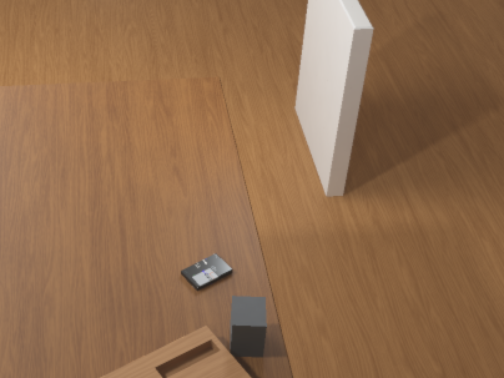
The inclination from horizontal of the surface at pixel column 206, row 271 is 0°.
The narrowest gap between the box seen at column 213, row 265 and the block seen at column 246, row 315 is 7 cm.
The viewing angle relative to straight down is 50°.
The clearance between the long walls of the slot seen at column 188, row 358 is 2 cm.
